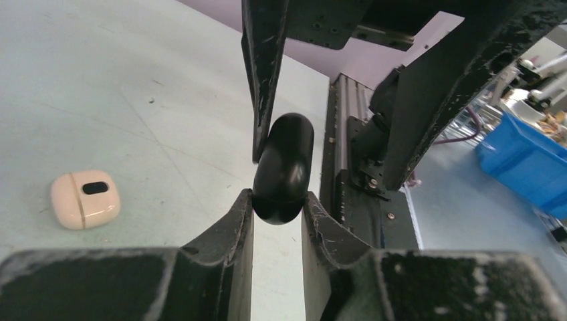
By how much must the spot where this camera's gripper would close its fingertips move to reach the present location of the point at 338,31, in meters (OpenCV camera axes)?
(0.032, -0.089, 0.008)

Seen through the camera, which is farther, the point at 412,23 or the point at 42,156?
the point at 42,156

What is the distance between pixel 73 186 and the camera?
23.1 centimetres

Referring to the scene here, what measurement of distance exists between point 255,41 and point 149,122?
27.7 centimetres

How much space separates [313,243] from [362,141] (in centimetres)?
40.8

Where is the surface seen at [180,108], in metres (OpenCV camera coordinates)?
(-0.143, -0.072, 0.390)

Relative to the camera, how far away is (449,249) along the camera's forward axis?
430mm

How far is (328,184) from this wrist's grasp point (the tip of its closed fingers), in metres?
0.28

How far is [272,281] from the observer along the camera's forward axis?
27.3cm

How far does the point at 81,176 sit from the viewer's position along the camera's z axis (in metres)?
0.24

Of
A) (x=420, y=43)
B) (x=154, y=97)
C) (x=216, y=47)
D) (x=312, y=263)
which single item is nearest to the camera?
(x=312, y=263)

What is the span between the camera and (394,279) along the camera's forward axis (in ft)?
0.11

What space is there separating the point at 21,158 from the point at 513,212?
789 millimetres

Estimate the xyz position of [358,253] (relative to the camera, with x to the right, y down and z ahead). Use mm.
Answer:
(19, 23, 73)

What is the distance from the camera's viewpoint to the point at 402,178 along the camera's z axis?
150 mm

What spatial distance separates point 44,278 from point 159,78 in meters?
0.43

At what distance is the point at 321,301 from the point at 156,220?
0.24 m

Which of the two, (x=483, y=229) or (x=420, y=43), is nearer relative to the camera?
(x=483, y=229)

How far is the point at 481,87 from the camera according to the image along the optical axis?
123 millimetres

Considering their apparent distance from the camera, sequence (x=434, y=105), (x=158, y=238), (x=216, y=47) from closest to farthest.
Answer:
(x=434, y=105) < (x=158, y=238) < (x=216, y=47)

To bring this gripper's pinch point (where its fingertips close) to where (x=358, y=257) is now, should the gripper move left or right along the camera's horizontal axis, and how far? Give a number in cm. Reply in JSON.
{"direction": "right", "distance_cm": 2.0}

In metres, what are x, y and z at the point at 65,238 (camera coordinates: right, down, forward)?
(-0.174, 0.061, 0.224)

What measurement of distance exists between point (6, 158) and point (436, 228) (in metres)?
0.52

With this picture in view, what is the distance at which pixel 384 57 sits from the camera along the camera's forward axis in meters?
0.70

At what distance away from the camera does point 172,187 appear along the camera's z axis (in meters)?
0.30

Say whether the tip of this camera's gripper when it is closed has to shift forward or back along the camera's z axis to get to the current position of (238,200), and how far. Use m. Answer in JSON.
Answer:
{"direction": "back", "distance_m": 0.023}

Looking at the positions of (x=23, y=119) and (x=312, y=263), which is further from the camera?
(x=23, y=119)
